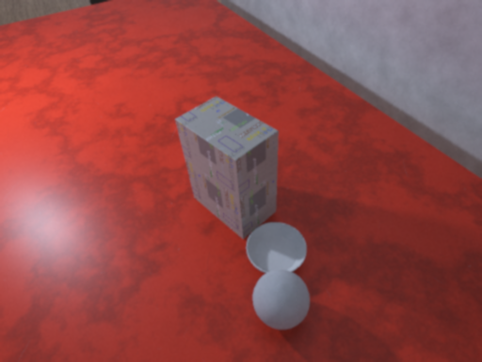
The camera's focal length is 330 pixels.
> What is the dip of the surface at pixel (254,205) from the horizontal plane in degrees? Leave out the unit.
90
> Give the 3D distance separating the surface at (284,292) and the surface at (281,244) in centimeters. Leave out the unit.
12
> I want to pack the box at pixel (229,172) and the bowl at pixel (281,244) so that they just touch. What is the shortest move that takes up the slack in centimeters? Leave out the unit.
1
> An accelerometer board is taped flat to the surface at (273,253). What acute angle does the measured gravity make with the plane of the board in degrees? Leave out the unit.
90
